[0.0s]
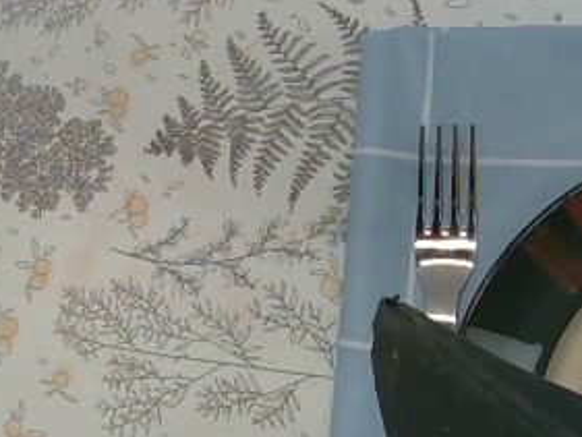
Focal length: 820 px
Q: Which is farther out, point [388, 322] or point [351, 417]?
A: point [351, 417]
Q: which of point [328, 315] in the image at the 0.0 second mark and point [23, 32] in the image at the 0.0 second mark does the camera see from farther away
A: point [23, 32] in the image at the 0.0 second mark
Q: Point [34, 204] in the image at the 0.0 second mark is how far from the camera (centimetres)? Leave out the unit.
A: 41.5
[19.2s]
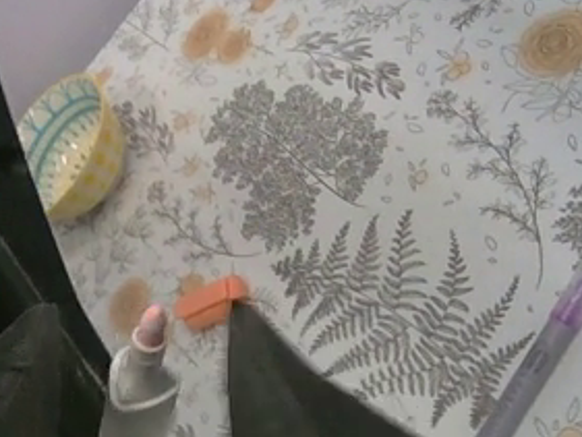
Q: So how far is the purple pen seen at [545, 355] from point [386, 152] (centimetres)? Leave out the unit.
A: 14.9
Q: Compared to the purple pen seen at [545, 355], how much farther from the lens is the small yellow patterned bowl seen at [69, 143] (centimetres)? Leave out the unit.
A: 26.8
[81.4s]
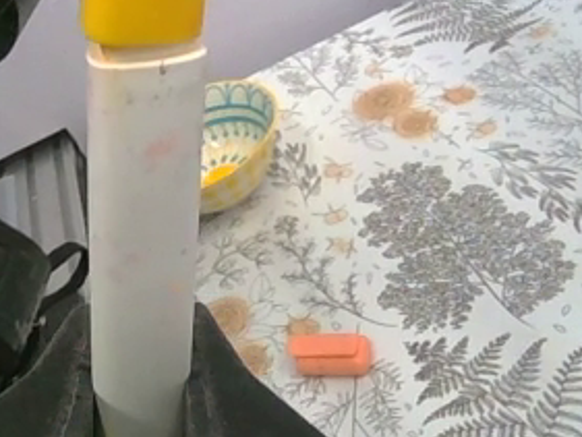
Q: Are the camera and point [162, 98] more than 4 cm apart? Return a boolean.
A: True
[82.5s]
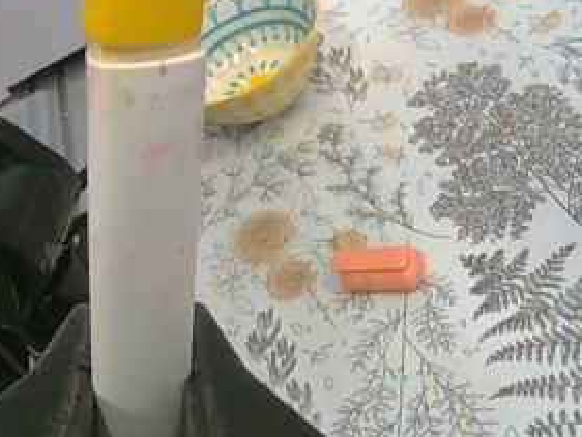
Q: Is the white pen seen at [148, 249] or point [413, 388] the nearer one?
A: white pen seen at [148, 249]
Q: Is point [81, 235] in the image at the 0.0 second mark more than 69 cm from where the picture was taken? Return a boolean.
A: False
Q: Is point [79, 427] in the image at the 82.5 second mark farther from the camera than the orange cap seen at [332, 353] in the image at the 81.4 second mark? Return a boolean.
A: False
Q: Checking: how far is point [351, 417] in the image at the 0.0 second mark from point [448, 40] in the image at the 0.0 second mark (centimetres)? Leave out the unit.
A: 16.5
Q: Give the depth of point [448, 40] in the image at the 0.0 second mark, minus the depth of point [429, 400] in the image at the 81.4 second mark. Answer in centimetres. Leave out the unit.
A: -7.5
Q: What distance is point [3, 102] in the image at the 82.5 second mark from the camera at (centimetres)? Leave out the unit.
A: 72.6
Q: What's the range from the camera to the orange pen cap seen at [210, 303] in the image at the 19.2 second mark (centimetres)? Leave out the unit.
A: 47.4
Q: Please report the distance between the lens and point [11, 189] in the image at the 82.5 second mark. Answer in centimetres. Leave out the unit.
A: 39.9
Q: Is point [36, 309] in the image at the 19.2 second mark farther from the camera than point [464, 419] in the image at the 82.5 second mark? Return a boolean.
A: False
